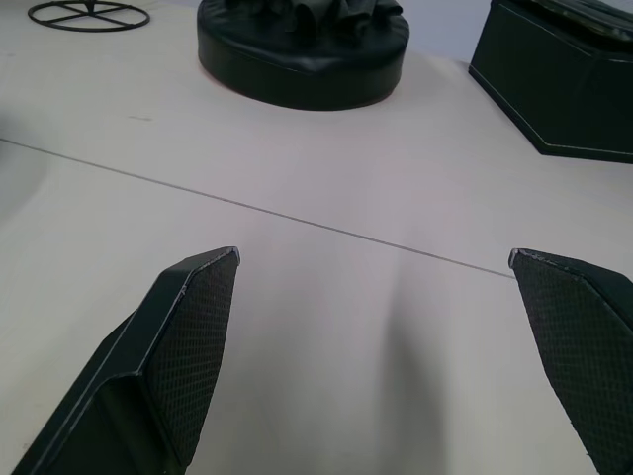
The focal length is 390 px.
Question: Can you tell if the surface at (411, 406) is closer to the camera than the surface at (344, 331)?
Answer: Yes

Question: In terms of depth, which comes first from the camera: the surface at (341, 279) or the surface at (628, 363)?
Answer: The surface at (628, 363)

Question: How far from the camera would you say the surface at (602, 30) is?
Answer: About 0.275 m

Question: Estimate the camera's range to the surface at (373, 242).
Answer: About 0.209 m

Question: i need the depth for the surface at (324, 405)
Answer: About 0.136 m

